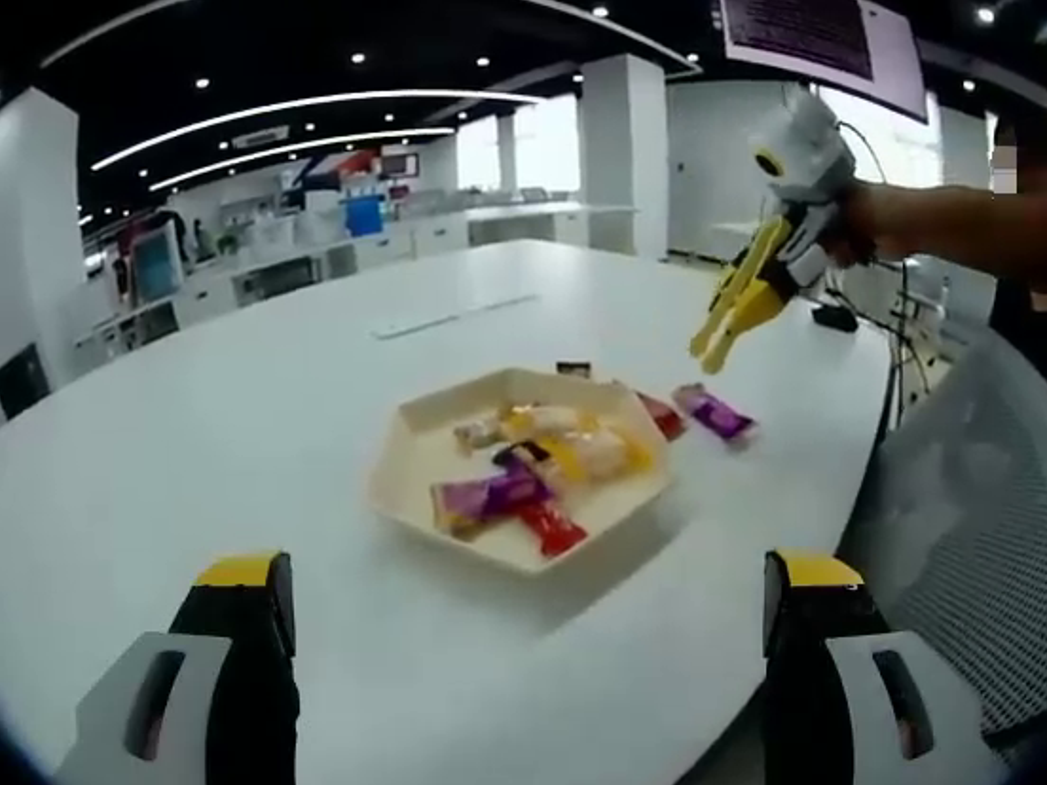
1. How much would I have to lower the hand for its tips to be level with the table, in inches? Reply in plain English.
The tips are 3.7 inches up.
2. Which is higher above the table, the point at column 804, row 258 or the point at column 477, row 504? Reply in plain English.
The point at column 804, row 258 is higher.
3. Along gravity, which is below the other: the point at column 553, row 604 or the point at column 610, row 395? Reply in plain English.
It's the point at column 553, row 604.
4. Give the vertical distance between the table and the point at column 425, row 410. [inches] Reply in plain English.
It's 1.0 inches up.
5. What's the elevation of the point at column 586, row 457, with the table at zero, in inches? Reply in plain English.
It's 1.1 inches up.
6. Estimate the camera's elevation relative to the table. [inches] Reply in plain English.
The camera is at 7.7 inches.
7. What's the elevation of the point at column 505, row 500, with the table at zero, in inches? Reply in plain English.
It's 0.7 inches up.
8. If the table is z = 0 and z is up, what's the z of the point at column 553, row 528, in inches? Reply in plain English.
Its height is 0.6 inches.
